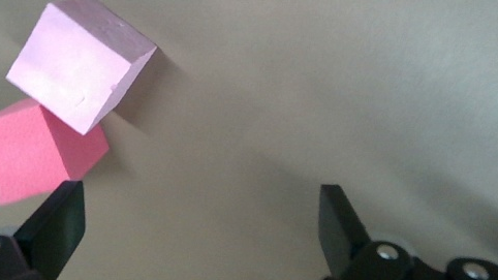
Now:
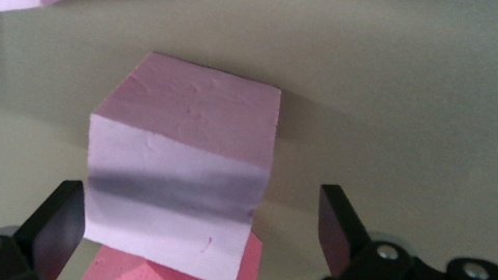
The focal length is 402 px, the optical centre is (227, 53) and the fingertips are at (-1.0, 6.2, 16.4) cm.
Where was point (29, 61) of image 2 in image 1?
out of view
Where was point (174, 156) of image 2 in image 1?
[84, 41]
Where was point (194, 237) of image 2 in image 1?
[75, 94]
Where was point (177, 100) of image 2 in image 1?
[96, 21]
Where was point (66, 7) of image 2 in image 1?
out of view
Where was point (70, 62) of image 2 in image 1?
out of view
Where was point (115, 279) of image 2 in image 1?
[12, 112]
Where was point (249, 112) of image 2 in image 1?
[134, 44]
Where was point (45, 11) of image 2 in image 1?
out of view
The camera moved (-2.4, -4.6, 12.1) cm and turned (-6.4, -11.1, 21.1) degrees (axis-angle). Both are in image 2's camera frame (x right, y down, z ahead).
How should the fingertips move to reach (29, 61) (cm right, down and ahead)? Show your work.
In image 1: out of view, so can't triangulate
Depth ≈ 20.2 cm
Right of the camera = (x - centre x) × depth / focal length = (29 - 227) × 20.2 / 402 = -9.9 cm
Down from the camera = (y - centre y) × depth / focal length = (61 - 53) × 20.2 / 402 = 0.4 cm
Offset = (right, down, depth) - fingertips = (-9.9, 0.4, 20.2) - (-1.0, 6.2, 16.4) = (-8.9, -5.8, 3.8) cm
Would closing now pinch that exact spot? no
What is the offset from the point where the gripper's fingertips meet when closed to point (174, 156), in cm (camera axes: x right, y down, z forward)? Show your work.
In image 1: (84, 41)
Lens distortion: small
Without the rotation = (84, 41) rotated by (6.4, 11.1, -21.1) degrees = (162, 35)
Disparity in y = 35 - 156 = -121 px
Pixels from centre = 35 - 53 = -18 px
Depth = (focal length × move down - pixels from centre × move ahead) / disparity = (402 × (-4.6) - (-18) × 12.1) / (-121) = (-1849.2 - (-217.8)) / (-121) = -1631.4 / (-121) = 13.5 cm
Right of the camera = (x - centre x) × depth / focal length = (174 - 227) × 13.5 / 402 = -1.8 cm
Down from the camera = (y - centre y) × depth / focal length = (156 - 53) × 13.5 / 402 = 3.5 cm
Offset = (right, down, depth) - fingertips = (-1.8, 3.5, 13.5) - (-1.0, 6.2, 16.4) = (-0.8, -2.7, -2.9) cm
Would closing now pinch that exact spot? no
